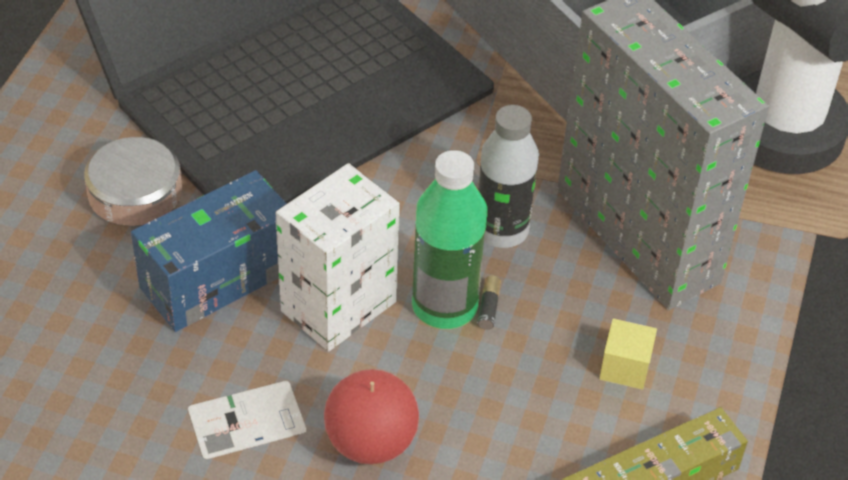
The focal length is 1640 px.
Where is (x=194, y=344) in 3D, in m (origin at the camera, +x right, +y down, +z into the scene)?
(-0.194, 0.089, 1.390)

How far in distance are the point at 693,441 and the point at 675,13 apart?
558 millimetres

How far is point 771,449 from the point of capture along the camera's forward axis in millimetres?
2475

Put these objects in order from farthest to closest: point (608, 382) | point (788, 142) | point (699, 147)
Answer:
point (788, 142) → point (608, 382) → point (699, 147)

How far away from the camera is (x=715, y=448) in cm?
128.8

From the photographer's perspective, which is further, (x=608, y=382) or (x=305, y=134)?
(x=305, y=134)

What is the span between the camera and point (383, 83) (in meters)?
1.591

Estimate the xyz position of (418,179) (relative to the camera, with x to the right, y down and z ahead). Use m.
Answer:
(-0.005, -0.056, 1.525)

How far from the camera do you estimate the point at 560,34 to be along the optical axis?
5.000 ft

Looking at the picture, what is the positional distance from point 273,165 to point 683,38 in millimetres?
404

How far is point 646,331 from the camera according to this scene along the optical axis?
4.491ft

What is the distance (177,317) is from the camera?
4.543 feet

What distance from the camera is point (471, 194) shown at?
1.312 metres

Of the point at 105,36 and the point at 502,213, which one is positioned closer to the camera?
the point at 502,213

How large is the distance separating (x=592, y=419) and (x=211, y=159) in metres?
0.434

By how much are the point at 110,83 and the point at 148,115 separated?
4.9 cm

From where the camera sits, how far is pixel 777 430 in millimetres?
2499
